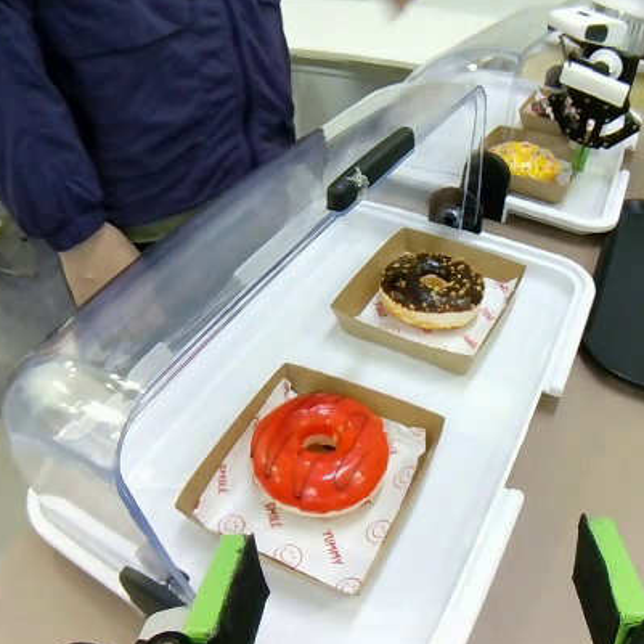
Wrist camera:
required jaw opening for the donut @ 318,450:
0.091 m.
